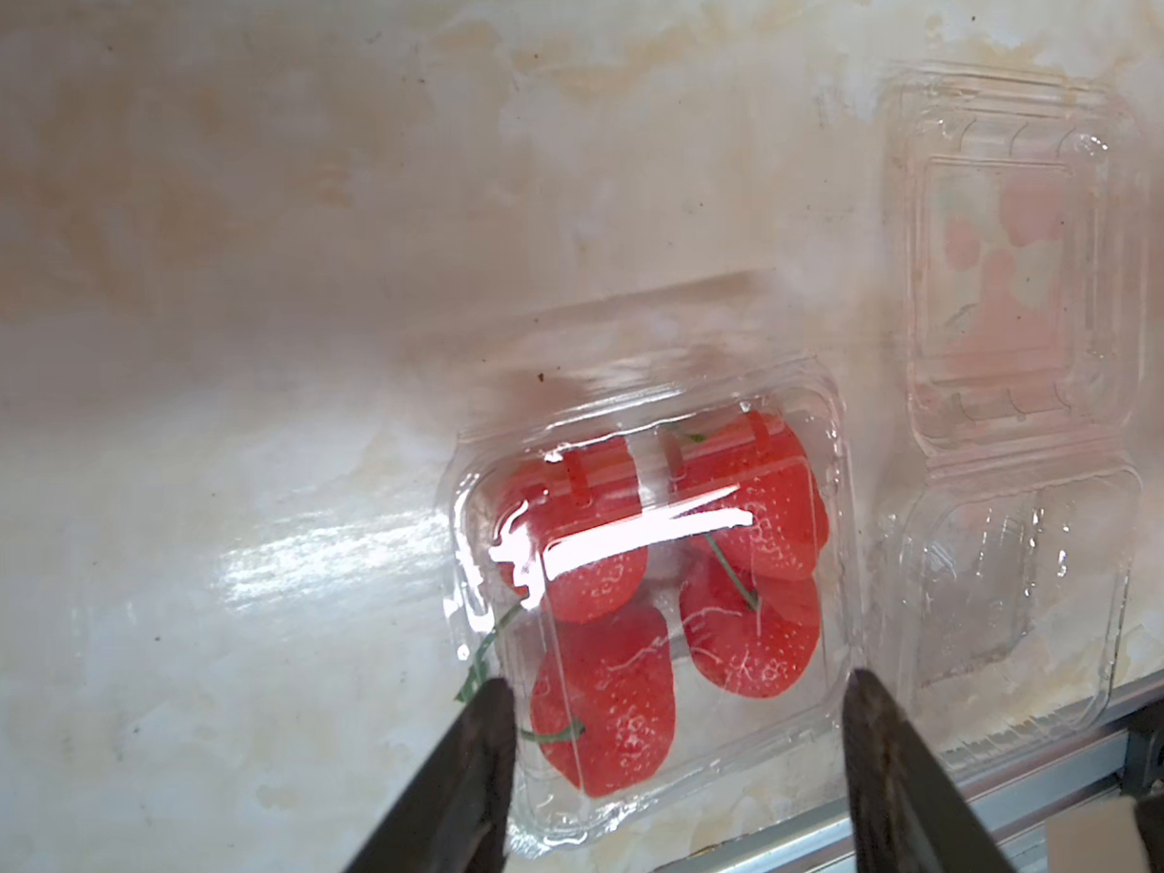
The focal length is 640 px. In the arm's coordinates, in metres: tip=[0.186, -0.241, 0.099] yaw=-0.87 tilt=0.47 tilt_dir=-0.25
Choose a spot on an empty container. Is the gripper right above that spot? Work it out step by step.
Empty container: pixel (1016, 417)
Spot straight below the gripper: (579, 536)
Error right in the picture ≈ 0.174 m
Error up in the picture ≈ -0.005 m, after correcting for the viewing angle (in raw pixels, the point is above the landing spot)
Picture right, in the arm's axes = (cos(yaw), sin(yaw)) = (cos(-0.87), sin(-0.87)) = (0.645, -0.764)
Picture up, in the arm's axes = (-sin(yaw), cos(yaw)) = (0.764, 0.645)
Move = error right * picture right + error up * picture up = 0.174 * (0.645, -0.764) + (-0.005) * (0.764, 0.645) = (0.108, -0.136) m
Target = tip + move = (0.186, -0.241) + (0.108, -0.136) = (0.294, -0.377) m
Length of the move = sqrt(0.108^2 + (-0.136)^2) = 0.174 m
Lined up (within 0.02 m)? 0.174 >= 0.02, so no
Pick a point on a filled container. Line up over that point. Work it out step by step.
Filled container: pixel (797, 732)
Spot straight below the gripper: (579, 536)
Error right in the picture ≈ 0.084 m
Error up in the picture ≈ -0.102 m
Picture right, in the arm's axes = (cos(yaw), sin(yaw)) = (cos(-0.87), sin(-0.87)) = (0.645, -0.764)
Picture up, in the arm's axes = (-sin(yaw), cos(yaw)) = (0.764, 0.645)
Move = error right * picture right + error up * picture up = 0.084 * (0.645, -0.764) + (-0.102) * (0.764, 0.645) = (-0.024, -0.130) m
Target = tip + move = (0.186, -0.241) + (-0.024, -0.130) = (0.162, -0.371) m
Length of the move = sqrt((-0.024)^2 + (-0.130)^2) = 0.132 m
Lined up to begin with (within 0.02 m)? 0.132 >= 0.02, so no
